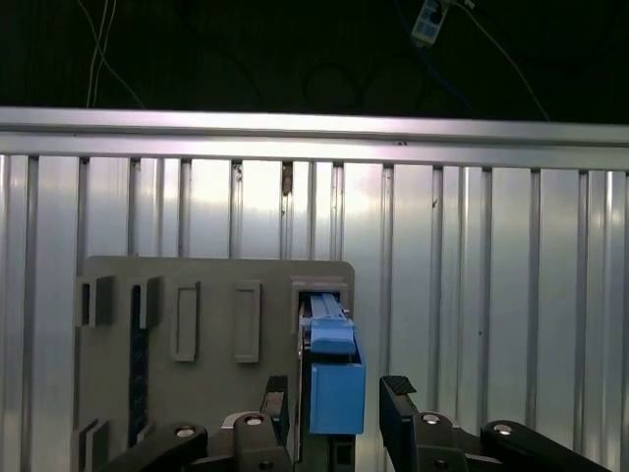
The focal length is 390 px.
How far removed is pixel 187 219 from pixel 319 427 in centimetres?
21.0

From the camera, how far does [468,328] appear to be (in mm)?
311

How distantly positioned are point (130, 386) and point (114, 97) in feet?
3.584

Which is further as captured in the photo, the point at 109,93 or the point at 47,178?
the point at 109,93

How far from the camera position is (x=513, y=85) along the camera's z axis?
3.755 ft

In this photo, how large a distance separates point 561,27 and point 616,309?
119.2cm

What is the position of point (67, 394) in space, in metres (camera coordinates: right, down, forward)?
(-0.192, 0.121, 0.302)

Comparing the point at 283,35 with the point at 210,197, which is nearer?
the point at 210,197

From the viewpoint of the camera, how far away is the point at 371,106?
1132mm

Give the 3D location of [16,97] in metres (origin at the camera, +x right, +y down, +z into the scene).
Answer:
(-0.861, -0.415, 1.122)

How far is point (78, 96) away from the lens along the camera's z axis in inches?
44.19

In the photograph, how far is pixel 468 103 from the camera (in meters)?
1.140

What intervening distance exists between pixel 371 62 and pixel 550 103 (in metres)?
0.551

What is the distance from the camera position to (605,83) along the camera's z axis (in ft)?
3.789

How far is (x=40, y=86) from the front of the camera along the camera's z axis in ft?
3.678

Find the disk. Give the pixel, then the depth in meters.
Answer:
(336,384), 0.147 meters

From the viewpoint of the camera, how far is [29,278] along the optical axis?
30.4cm
